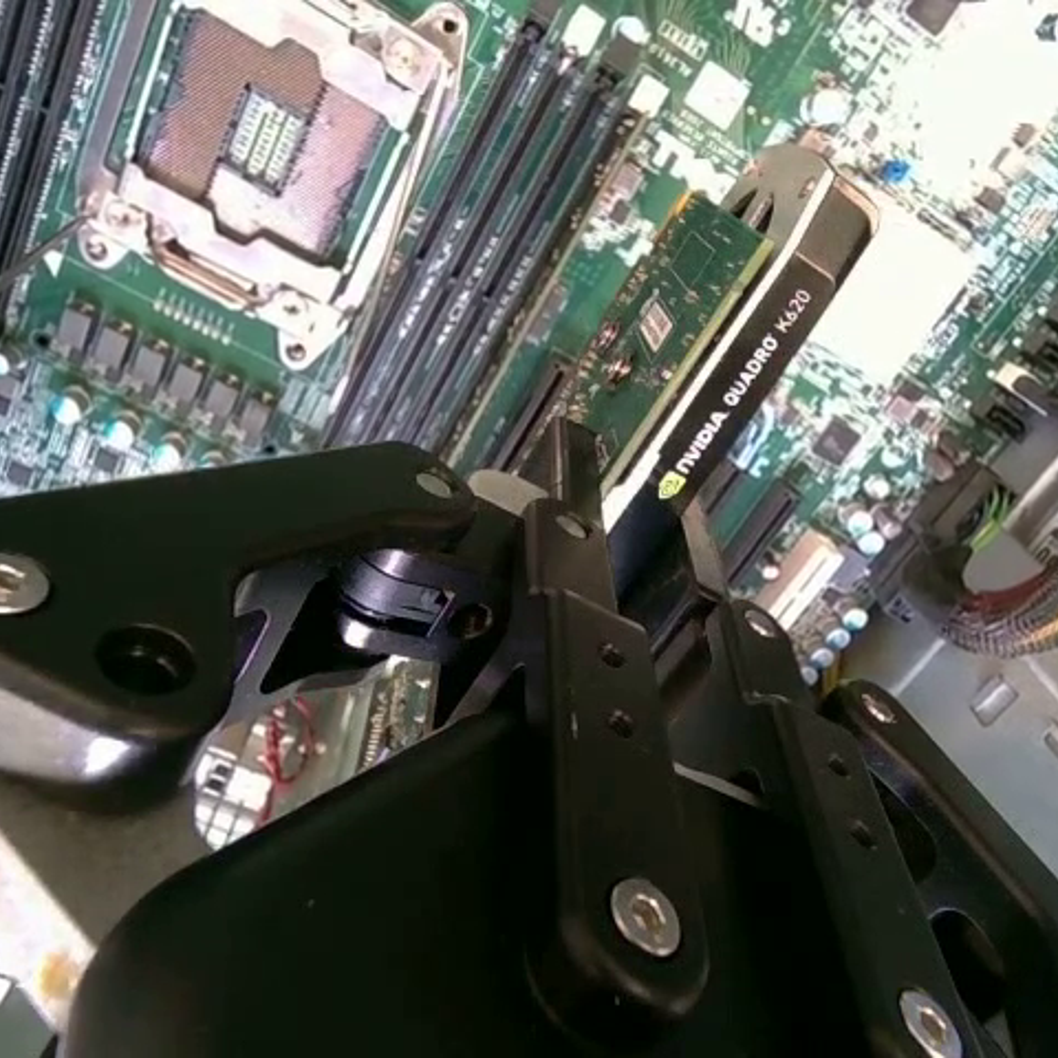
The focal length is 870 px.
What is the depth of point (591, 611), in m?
0.099
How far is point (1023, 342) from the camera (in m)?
0.258
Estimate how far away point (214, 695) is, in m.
0.067
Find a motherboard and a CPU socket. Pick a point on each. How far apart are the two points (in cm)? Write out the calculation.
Motherboard: at (311, 225), depth ≈ 22.8 cm
CPU socket: at (287, 115), depth ≈ 21.7 cm
Gap across the image ≈ 2.4 cm
Depth gap = 22.8 − 21.7 = 1.1 cm
Distance = √(gap across the image² + depth gap²) = √(2.4² + 1.1²) = 2.6 cm
